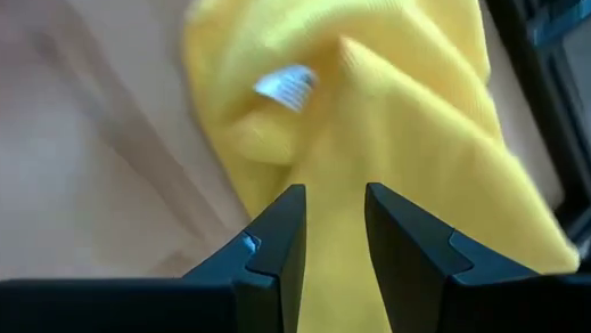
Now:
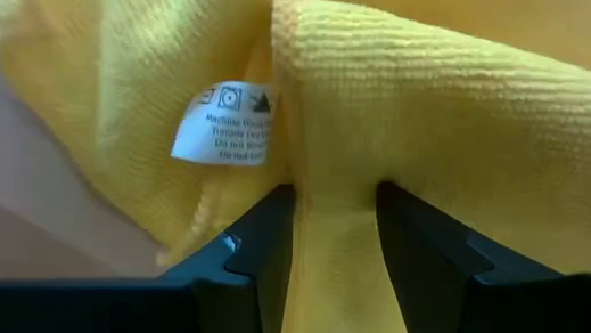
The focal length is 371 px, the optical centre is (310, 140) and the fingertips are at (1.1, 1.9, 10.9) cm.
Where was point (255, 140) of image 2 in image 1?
[298, 96]
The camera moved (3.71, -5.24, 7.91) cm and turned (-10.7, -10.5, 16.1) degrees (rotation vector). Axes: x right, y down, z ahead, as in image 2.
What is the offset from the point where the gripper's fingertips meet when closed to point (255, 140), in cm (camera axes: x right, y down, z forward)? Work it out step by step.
Same point in image 1: (298, 96)
Lens distortion: small
With the camera's turn undone = (298, 96) rotated by (10.7, 10.5, -16.1) degrees = (344, 19)
Disparity in y = 19 - 140 = -121 px
Pixels from centre = 19 - 140 = -121 px
Depth = (focal length * move down - pixels from centre * move ahead) / disparity = (371 * (-5.24) - (-121) * 7.91) / (-121) = (-1944.04 - (-957.11)) / (-121) = -986.93 / (-121) = 8.2 cm
Right of the camera = (x - centre x) * depth / focal length = (255 - 310) * 8.2 / 371 = -1.2 cm
Down from the camera = (y - centre y) * depth / focal length = (140 - 140) * 8.2 / 371 = 0.0 cm
Offset = (right, down, depth) - fingertips = (-1.2, 0.0, 8.2) - (1.1, 1.9, 10.9) = (-2.3, -1.9, -2.7) cm
Between the fingers? no
